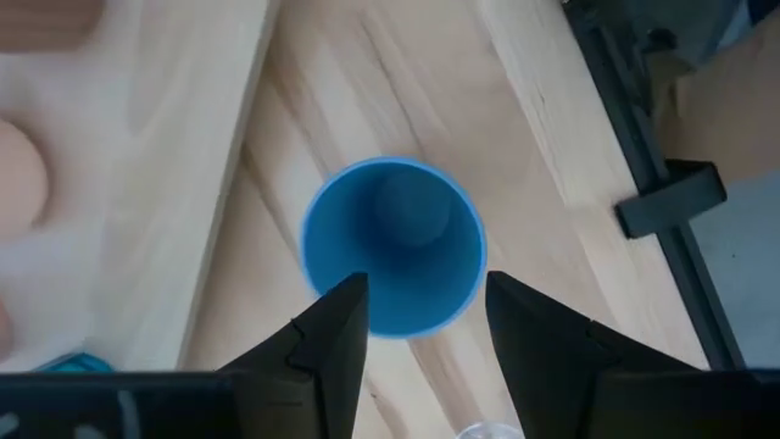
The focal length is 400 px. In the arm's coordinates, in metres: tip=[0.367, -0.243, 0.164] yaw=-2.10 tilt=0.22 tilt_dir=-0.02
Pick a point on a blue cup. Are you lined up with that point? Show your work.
Blue cup: at (391, 223)
Going straight down, the gripper lands at: (435, 214)
Offset right in the picture ≈ -0.030 m
Offset up in the picture ≈ -0.007 m
Picture right, in the arm's axes = (cos(yaw), sin(yaw)) = (cos(-2.10), sin(-2.10)) = (-0.505, -0.863)
Picture up, in the arm's axes = (-sin(yaw), cos(yaw)) = (0.863, -0.505)
Move = offset right · picture right + offset up · picture up = -0.030 · (-0.505, -0.863) + (-0.007) · (0.863, -0.505) = (0.009, 0.029) m
Target = tip + move = (0.367, -0.243) + (0.009, 0.029) = (0.376, -0.214) m
Distance to move = √(0.009² + 0.029²) = 0.030 m
Lined up (within 0.02 m)? 0.030 ≥ 0.02, so no
